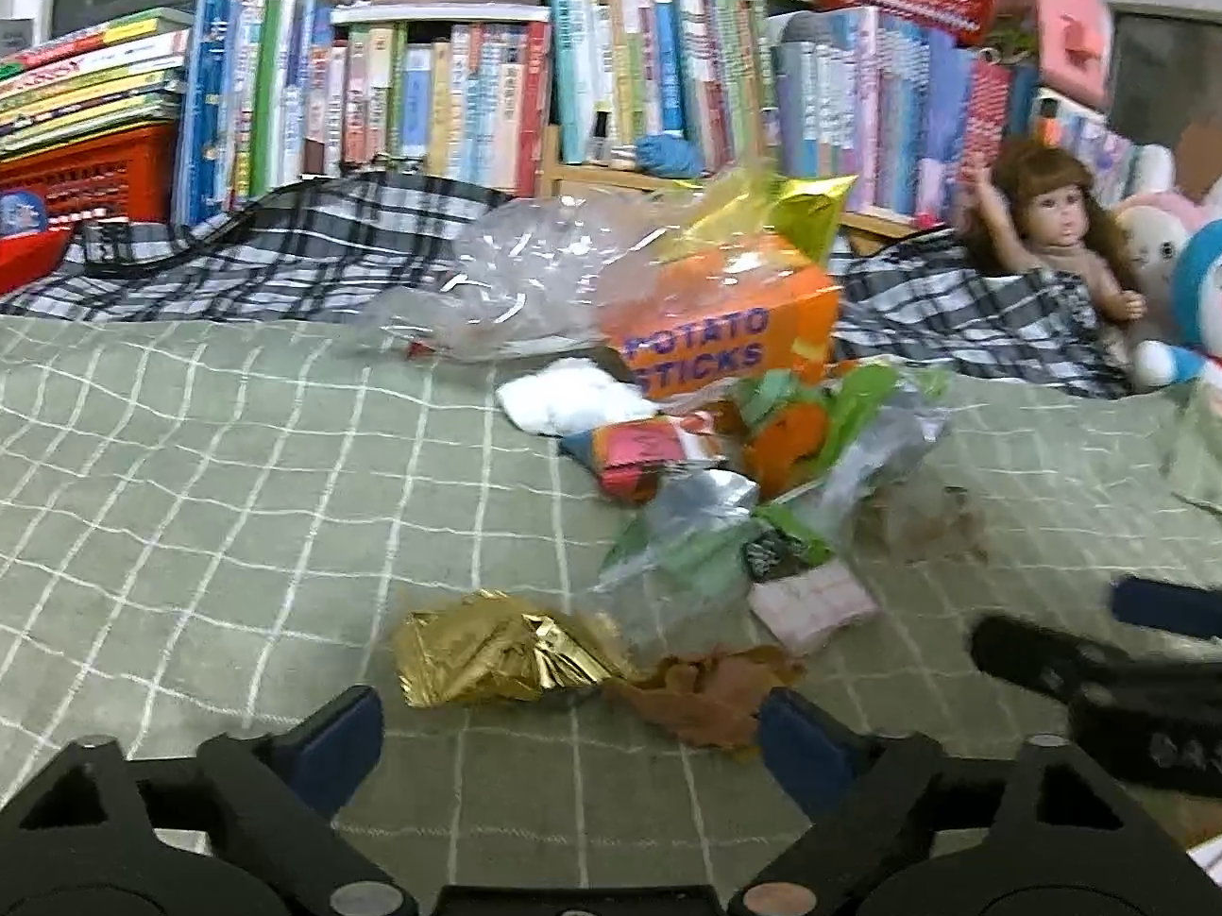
Operator: If someone assumed the orange box at (x=731, y=311) was exactly as large as the yellow wrapper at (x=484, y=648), would they overestimate or underestimate the size of the orange box at (x=731, y=311)?
Robot: underestimate
Operator: Stitching this image onto the right end of a panorama, would the doll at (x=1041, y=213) sit nearer the stitch line than the far edge?
Robot: no
Operator: Is it false that the yellow wrapper is bigger than the orange box at (x=731, y=311) in real life?
Robot: yes
Operator: Facing the camera, which way do I nudge the yellow wrapper so it gets nearer the doll, my right or left?
Robot: left
Operator: By the rule that equal-sized things look smaller with distance, which of two equal-sized objects at these positions would seem smallest, the yellow wrapper or the doll?
Robot: the doll
Operator: Lowering the maximum range of a depth filter until one of the yellow wrapper or the doll is dropped, which goes first?
Robot: the doll
